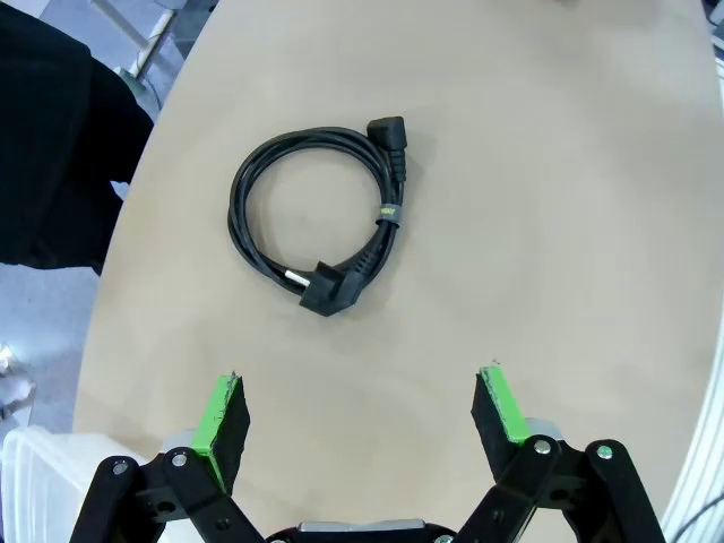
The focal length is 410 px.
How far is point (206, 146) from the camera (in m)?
0.367
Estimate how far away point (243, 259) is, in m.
0.344
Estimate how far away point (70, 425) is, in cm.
137.4
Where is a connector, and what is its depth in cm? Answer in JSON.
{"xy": [333, 291], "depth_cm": 29.9}
